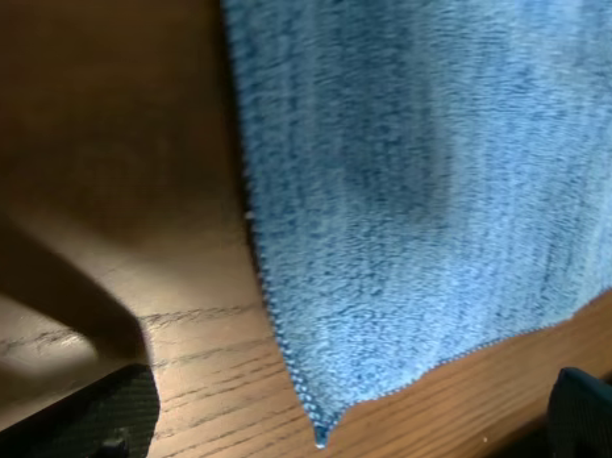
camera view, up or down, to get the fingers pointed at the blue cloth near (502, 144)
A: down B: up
B
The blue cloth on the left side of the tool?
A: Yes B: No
B
